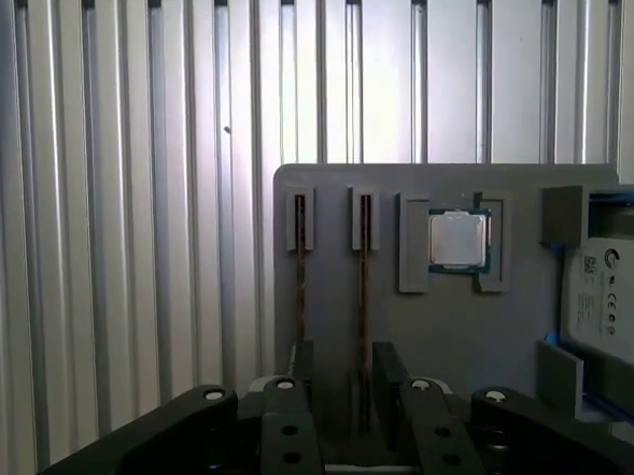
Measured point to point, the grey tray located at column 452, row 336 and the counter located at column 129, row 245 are 20.4 centimeters apart.
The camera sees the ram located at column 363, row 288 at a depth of 25.1 centimeters.
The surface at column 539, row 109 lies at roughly 25.8 centimeters from the camera.
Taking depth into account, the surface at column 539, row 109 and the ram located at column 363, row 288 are 15.3 centimeters apart.
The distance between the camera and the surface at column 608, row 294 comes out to 21.2 centimeters.
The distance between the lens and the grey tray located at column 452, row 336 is 25.6 centimeters.
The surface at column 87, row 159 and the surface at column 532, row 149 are 27.0 centimeters apart.
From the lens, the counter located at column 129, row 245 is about 25.9 centimeters away.
